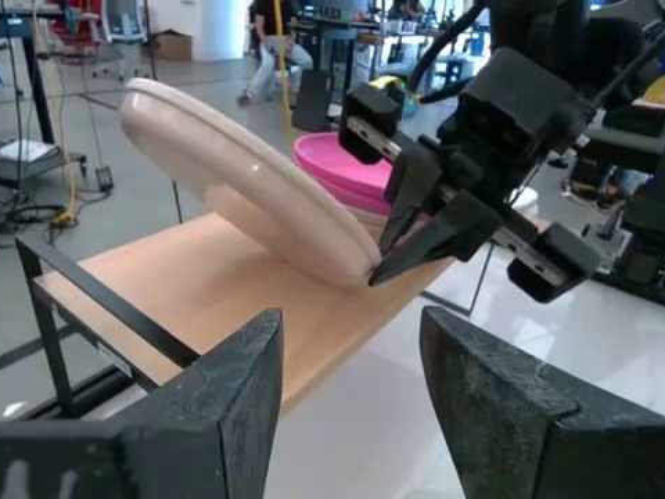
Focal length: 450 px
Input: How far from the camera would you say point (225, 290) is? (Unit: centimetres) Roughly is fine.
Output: Approximately 32 centimetres.
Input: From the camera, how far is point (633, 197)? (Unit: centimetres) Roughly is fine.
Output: Around 62 centimetres.
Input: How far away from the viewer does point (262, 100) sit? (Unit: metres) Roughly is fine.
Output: Maybe 4.66 metres.
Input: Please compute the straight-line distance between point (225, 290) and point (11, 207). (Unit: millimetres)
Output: Roughly 2580 millimetres.
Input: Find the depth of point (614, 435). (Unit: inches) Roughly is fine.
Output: Point (614, 435) sits about 2 inches away.
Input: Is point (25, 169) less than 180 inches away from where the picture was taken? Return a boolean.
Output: true
